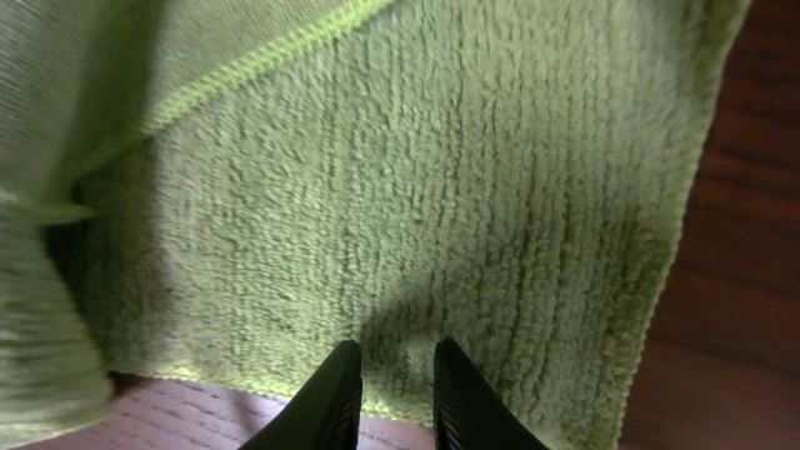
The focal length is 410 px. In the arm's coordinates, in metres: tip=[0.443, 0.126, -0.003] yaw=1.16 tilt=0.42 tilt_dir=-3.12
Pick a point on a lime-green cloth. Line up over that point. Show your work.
Lime-green cloth: pixel (398, 180)
Going straight down, the gripper lands at: (399, 362)
Offset right in the picture ≈ -0.001 m
Offset up in the picture ≈ 0.045 m
Picture right, in the arm's axes = (cos(yaw), sin(yaw)) = (cos(1.16), sin(1.16)) = (0.399, 0.917)
Picture up, in the arm's axes = (-sin(yaw), cos(yaw)) = (-0.917, 0.399)
Move = offset right × picture right + offset up × picture up = -0.001 × (0.399, 0.917) + 0.045 × (-0.917, 0.399) = (-0.042, 0.017) m
Target = tip + move = (0.443, 0.126) + (-0.042, 0.017) = (0.401, 0.143) m
Distance to move = √((-0.042)² + 0.017²) = 0.045 m
Lined up already (within 0.02 m)? 0.045 ≥ 0.02, so no
